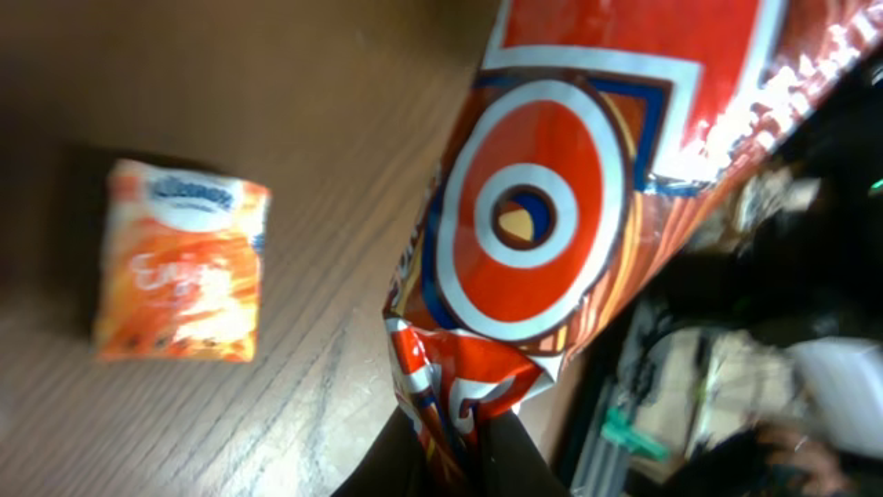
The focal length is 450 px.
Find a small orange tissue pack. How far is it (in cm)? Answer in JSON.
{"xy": [181, 262], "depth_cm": 16.3}
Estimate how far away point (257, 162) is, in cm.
21.4
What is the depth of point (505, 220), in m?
0.068
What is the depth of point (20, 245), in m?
0.159
